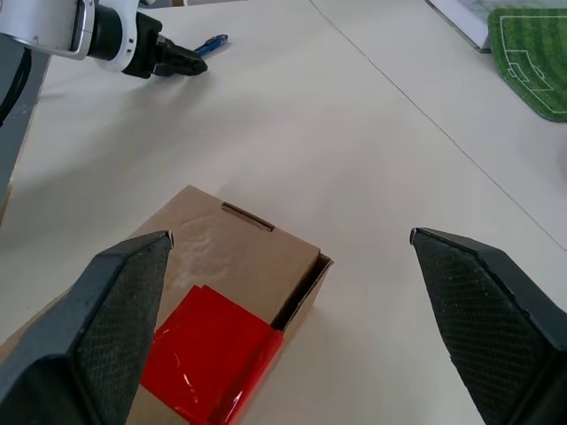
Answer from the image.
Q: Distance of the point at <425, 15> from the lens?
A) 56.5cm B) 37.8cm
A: A) 56.5cm
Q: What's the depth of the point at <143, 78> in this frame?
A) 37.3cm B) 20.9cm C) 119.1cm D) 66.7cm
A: A) 37.3cm
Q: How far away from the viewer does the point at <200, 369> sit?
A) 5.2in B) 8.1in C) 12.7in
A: A) 5.2in
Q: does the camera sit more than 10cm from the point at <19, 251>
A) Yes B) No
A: A) Yes
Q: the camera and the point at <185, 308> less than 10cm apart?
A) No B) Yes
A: A) No
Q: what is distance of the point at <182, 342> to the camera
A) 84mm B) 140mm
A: B) 140mm
